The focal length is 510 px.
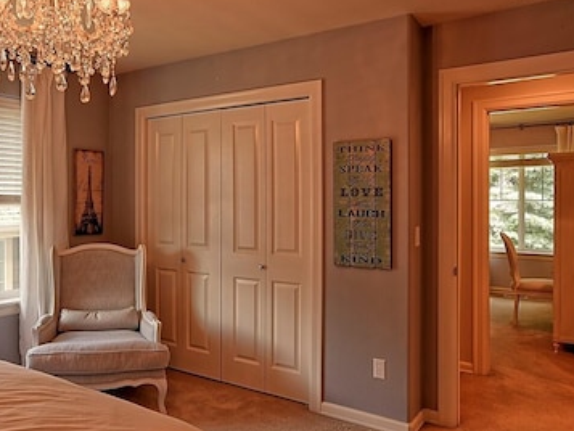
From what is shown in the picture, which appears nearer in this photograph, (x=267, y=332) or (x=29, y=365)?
(x=29, y=365)

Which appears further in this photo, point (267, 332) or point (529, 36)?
point (267, 332)

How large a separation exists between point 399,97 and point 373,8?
529 millimetres

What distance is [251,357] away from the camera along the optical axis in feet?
12.2

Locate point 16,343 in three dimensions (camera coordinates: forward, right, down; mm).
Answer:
(3473, -1965, 933)

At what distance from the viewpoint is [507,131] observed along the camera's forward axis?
7834 millimetres

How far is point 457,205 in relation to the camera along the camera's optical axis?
130 inches

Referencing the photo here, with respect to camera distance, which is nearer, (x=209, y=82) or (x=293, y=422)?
(x=293, y=422)

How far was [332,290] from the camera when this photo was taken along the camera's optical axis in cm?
337

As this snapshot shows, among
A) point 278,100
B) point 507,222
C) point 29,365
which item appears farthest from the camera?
point 507,222

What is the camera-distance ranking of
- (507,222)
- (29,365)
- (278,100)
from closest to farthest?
(29,365), (278,100), (507,222)

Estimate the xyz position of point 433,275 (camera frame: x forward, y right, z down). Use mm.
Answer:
(3326, 882, 370)

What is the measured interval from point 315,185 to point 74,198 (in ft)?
6.55

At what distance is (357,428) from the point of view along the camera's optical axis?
10.4 ft

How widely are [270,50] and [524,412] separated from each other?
2.92 meters

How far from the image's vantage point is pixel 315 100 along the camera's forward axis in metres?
3.38

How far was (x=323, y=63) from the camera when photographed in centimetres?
336

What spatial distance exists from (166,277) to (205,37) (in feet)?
6.28

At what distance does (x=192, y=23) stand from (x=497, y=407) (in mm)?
3199

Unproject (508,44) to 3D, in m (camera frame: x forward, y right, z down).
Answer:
(3.12, 1.25, -0.99)

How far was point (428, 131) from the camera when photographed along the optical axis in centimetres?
333

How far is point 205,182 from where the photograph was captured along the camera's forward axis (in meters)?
3.87

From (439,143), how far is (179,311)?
230 cm
